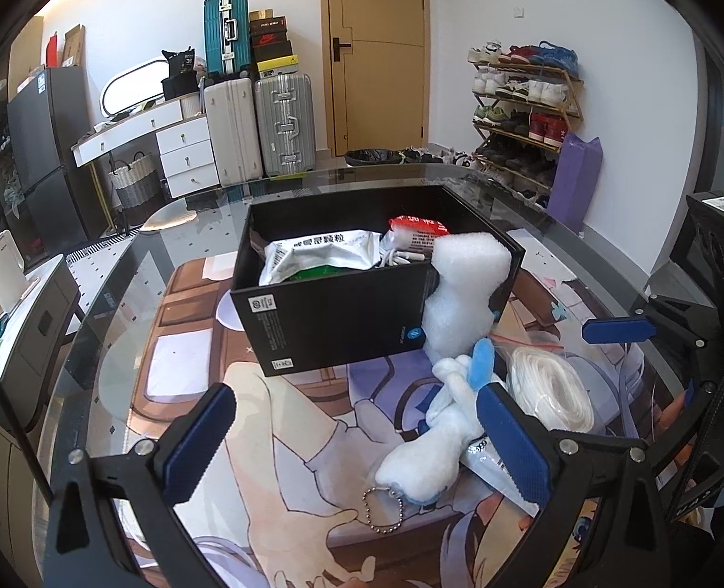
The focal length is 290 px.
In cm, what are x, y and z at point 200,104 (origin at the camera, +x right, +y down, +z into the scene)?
(-95.9, -115.0, 125.8)

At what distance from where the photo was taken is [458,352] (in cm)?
16.4

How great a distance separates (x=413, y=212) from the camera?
0.254 m

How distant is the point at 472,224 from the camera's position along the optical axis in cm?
21.0

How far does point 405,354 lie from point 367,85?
2.414 metres

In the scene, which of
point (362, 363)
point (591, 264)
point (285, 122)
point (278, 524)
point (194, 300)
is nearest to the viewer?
point (278, 524)

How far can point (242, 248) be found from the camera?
6.44 inches

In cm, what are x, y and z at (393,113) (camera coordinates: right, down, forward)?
(26.9, -154.2, 211.1)

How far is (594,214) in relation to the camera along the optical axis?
113.4 centimetres

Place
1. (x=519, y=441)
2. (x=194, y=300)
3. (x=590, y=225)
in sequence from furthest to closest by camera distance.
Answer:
1. (x=590, y=225)
2. (x=194, y=300)
3. (x=519, y=441)

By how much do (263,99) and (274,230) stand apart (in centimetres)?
164.0

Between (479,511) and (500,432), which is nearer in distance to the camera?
(500,432)

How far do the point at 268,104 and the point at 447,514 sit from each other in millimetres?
1865

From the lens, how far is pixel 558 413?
0.114 metres

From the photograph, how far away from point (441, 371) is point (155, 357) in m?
0.214

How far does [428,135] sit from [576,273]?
8.325 ft

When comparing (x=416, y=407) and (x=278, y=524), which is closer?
(x=278, y=524)

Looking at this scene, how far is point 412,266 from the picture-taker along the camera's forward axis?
14.9 centimetres

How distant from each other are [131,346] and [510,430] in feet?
0.913

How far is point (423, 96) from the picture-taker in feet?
6.825

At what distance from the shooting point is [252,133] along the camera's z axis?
57.44 inches

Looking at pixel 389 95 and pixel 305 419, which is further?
pixel 389 95

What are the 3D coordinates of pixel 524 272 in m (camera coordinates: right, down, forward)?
(0.170, -0.023, 0.269)
